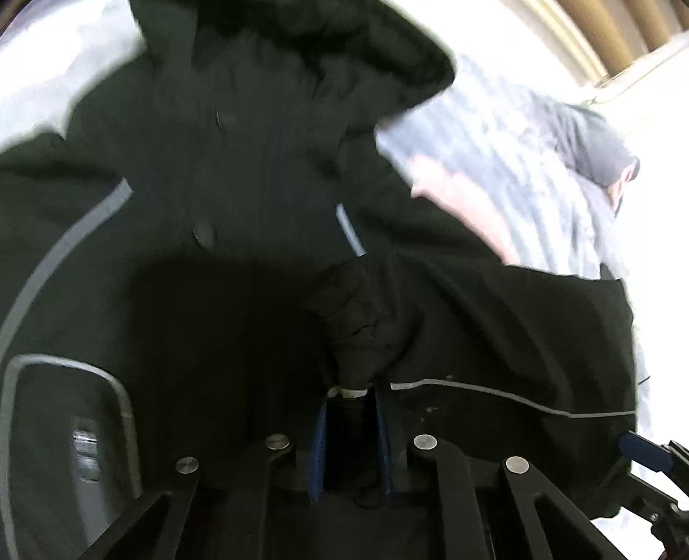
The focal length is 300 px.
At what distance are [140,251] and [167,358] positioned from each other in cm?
5.0

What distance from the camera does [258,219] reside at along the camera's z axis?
14.6 centimetres

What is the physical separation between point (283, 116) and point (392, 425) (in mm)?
180

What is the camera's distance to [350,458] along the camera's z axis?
0.330 feet

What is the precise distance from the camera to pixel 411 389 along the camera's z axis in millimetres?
123

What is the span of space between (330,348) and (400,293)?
39mm

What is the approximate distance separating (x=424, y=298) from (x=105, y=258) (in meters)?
0.15

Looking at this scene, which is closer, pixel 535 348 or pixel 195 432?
pixel 195 432

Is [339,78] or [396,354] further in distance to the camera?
[339,78]

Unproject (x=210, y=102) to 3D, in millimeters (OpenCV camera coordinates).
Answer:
(-79, -107, 141)

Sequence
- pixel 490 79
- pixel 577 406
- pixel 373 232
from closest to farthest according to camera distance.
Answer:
pixel 577 406 < pixel 373 232 < pixel 490 79

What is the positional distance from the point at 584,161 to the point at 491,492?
2.469 ft

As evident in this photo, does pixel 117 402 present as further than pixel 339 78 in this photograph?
No

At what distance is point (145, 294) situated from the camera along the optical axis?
0.11m

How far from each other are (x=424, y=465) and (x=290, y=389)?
7.6cm

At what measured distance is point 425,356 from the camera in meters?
0.13

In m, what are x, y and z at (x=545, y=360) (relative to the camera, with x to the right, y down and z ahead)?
(0.101, 0.038, 0.120)

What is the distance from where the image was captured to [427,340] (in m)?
0.13

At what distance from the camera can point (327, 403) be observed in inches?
3.94

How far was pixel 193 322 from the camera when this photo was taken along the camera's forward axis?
11.8 centimetres

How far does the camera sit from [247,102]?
15.6 cm

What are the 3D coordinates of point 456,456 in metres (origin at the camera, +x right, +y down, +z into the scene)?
(0.029, 0.046, 0.064)

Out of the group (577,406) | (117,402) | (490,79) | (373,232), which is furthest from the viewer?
(490,79)
